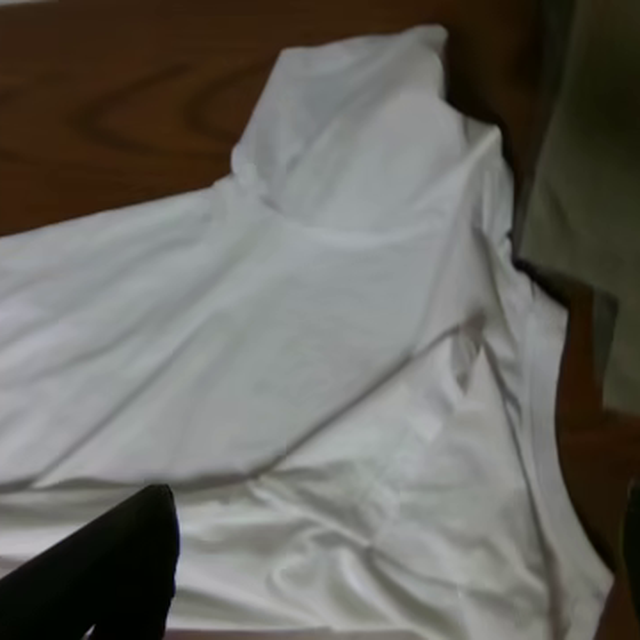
> you're the gripper. is the white fabric at column 267, row 340 less than 0.66 m from your fingertips?
Yep
